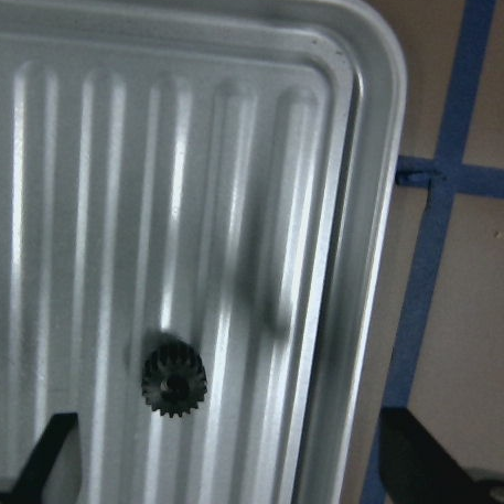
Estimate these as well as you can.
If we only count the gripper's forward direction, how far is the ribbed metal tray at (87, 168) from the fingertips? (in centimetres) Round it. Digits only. 1
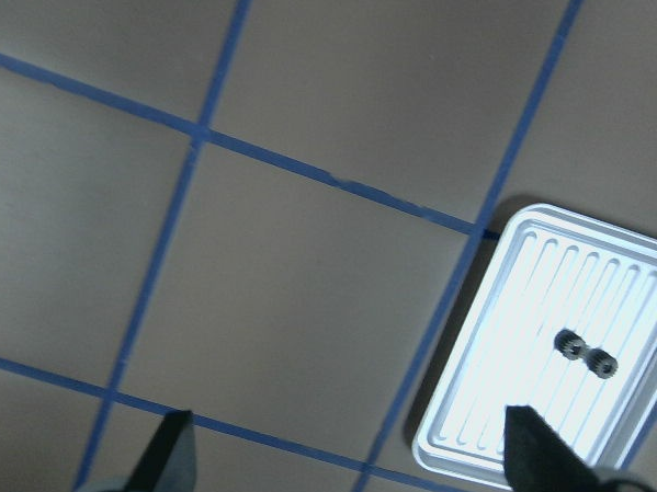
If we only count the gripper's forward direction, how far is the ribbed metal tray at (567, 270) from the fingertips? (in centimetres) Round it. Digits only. 28
